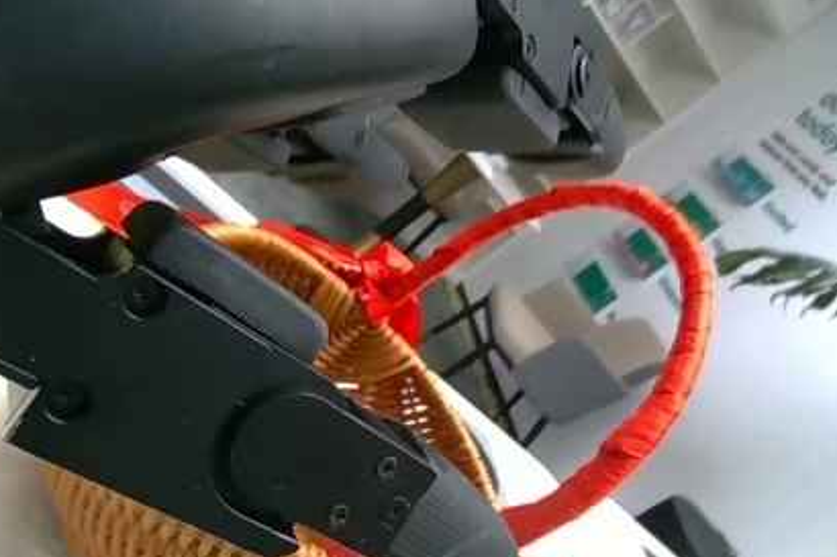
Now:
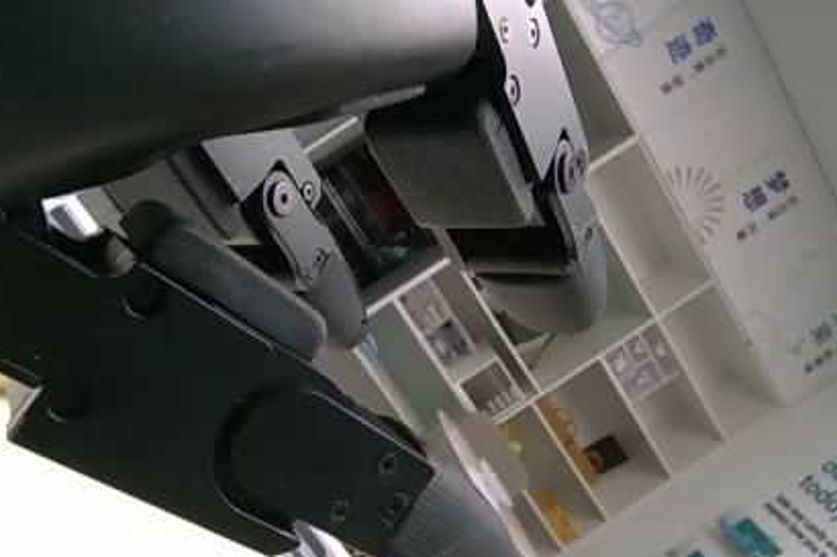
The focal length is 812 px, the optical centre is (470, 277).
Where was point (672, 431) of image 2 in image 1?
[666, 75]
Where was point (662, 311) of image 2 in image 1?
out of view
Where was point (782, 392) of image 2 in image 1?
[783, 23]
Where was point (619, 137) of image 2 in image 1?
out of view
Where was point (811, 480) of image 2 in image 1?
[808, 115]
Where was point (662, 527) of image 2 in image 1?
[657, 172]
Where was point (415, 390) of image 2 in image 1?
hidden
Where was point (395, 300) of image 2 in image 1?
out of view
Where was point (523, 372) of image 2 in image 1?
hidden
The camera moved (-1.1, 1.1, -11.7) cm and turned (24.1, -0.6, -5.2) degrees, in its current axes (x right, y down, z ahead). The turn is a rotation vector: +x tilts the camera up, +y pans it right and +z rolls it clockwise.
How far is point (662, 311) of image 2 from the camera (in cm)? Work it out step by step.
In image 1: out of view, so can't triangulate
Depth ≈ 393.0 cm
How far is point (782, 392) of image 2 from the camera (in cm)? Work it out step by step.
In image 1: (783, 23)
Lens distortion: small
With the camera's turn undone = (783, 23) rotated by (-24.1, 0.6, 5.2) degrees = (788, 401)
Parallax in y = 401 - 392 = 9 px, too small to triangulate
Depth ≈ 404.4 cm
